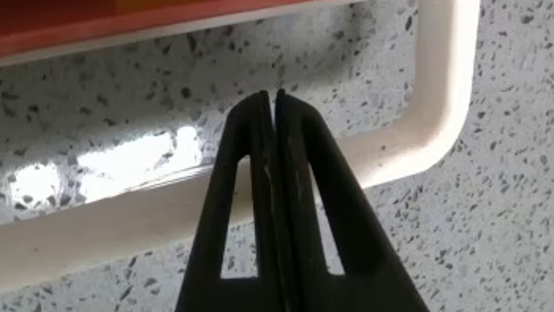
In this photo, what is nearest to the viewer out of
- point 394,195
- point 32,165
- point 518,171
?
point 32,165

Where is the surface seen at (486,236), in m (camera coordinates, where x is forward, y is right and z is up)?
(0.220, 0.085, -0.033)

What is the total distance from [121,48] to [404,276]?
9.1 centimetres

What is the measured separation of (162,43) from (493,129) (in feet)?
0.422

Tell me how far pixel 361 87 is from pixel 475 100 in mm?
48

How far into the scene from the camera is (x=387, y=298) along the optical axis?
0.246ft

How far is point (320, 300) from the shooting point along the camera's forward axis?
0.074 metres

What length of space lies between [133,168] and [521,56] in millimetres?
141

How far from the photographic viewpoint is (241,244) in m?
0.169

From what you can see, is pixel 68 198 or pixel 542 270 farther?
pixel 542 270

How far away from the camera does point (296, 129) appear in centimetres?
10.5

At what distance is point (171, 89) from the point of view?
0.460 ft

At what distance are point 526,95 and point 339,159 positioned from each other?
128 mm

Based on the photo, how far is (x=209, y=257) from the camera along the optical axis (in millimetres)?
81

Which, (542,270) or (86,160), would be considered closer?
(86,160)

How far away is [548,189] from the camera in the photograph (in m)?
0.224

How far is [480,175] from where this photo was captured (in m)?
0.204

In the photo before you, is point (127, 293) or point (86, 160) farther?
point (127, 293)

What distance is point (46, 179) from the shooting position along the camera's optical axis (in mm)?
135

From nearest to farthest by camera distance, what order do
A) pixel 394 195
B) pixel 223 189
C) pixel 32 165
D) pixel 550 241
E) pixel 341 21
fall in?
pixel 223 189 → pixel 32 165 → pixel 341 21 → pixel 394 195 → pixel 550 241

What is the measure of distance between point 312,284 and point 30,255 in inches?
2.44

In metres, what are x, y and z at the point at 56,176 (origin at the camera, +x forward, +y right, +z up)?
(0.136, -0.061, -0.006)

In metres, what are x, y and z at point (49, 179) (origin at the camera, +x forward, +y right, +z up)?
(0.135, -0.063, -0.007)
